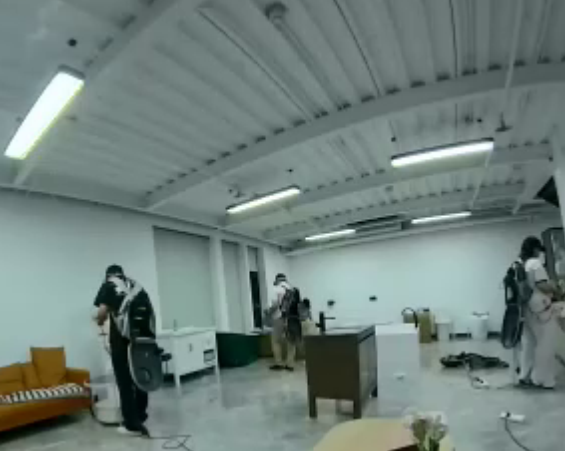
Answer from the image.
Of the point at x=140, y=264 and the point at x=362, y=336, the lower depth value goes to the point at x=362, y=336.
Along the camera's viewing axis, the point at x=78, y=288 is 316 centimetres out.
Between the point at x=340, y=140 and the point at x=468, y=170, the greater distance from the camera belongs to the point at x=468, y=170.
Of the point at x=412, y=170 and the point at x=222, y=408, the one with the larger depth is the point at x=412, y=170.
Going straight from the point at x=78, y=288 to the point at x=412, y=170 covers 461 centimetres.
